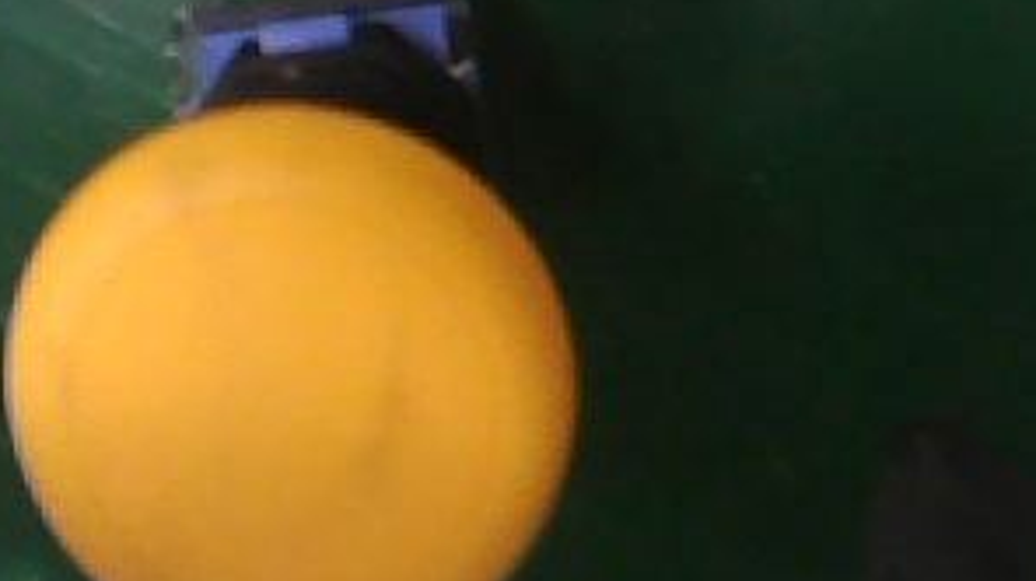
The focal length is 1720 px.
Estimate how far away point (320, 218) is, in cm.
10.9
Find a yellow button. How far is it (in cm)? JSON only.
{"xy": [295, 386], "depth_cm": 10.7}
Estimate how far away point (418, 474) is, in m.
0.108
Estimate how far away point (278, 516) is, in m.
0.108
